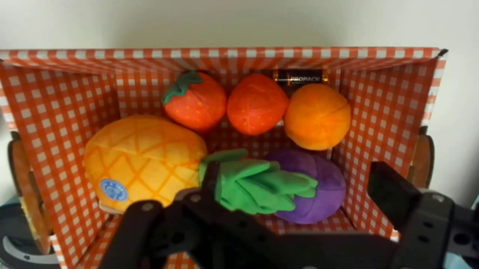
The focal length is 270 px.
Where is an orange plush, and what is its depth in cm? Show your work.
Pixel: (317, 116)
Edge pixels: (307, 149), (329, 87)
Size in pixels = √((329 − 307)² + (149 − 87)²) = 66 px
Real size ≈ 5.5 cm
Distance = focal length × real size ÷ size in pixels = 270 × 5.5 ÷ 66 = 22.5 cm
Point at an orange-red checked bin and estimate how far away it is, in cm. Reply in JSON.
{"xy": [48, 123], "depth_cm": 19.4}
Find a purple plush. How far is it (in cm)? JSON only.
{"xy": [329, 186], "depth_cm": 23.1}
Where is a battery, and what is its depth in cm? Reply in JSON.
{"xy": [305, 76], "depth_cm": 24.0}
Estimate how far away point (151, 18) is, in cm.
23.8
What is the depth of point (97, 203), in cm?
24.6
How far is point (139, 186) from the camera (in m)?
0.194
